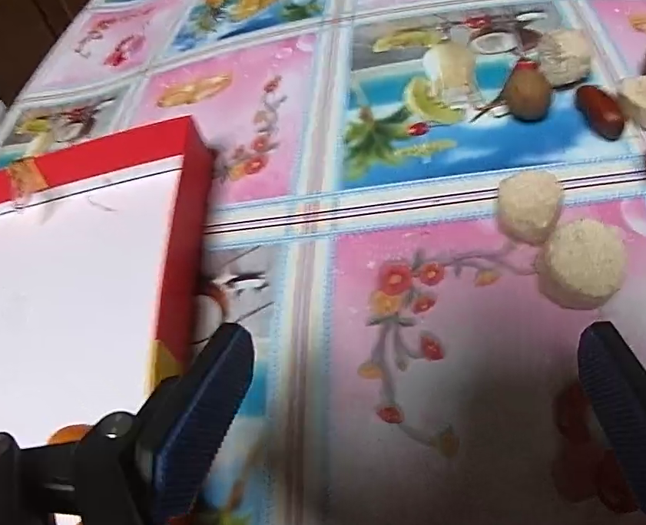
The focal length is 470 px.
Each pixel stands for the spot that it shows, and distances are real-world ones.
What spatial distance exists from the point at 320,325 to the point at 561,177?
0.356 ft

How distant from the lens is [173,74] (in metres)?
0.291

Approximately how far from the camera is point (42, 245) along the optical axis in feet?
0.752

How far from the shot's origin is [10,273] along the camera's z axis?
22.5cm

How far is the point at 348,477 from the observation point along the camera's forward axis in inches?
5.36

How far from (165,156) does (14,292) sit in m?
0.113

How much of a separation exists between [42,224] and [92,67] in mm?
182

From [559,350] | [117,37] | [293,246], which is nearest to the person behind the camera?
[559,350]

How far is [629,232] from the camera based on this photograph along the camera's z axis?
0.476 feet

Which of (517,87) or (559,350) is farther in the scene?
(517,87)

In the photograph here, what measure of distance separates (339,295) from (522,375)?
0.069 meters

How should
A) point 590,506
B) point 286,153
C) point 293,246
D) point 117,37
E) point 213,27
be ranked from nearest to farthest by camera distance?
point 590,506, point 293,246, point 286,153, point 213,27, point 117,37

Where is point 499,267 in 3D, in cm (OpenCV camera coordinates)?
(6.1, 0.2, 15.6)

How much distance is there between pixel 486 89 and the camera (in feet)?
0.663

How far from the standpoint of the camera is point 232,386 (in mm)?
106

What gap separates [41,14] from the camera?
110.3cm

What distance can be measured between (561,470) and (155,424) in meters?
0.109

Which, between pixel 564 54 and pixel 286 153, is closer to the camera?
pixel 564 54

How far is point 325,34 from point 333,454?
229 mm

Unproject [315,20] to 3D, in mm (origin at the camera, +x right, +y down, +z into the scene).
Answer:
(-10, -153, 274)

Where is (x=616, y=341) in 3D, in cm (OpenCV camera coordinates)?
(6.4, 2.0, 9.0)

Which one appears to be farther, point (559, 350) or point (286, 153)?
point (286, 153)

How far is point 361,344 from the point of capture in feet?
0.518
